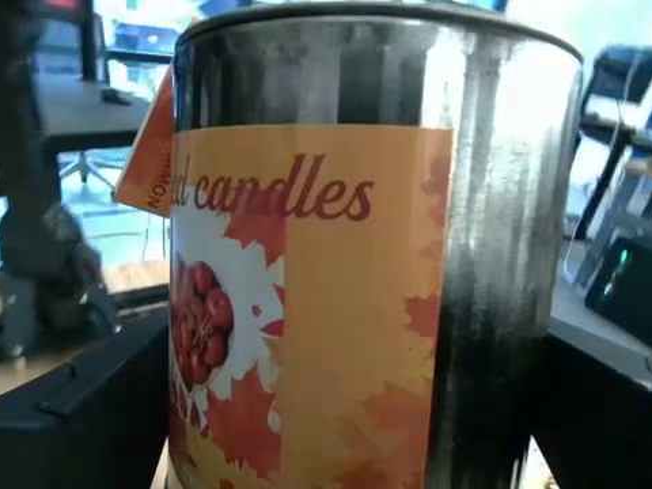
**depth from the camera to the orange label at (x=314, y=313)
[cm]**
~5.8 centimetres

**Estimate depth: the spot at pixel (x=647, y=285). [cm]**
~240.5 centimetres

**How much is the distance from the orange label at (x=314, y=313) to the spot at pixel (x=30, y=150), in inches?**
~18.3 inches

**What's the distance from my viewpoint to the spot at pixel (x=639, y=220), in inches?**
~103.0 inches

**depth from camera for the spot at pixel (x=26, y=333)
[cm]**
~50.0 centimetres

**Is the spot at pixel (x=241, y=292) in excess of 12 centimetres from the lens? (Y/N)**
N

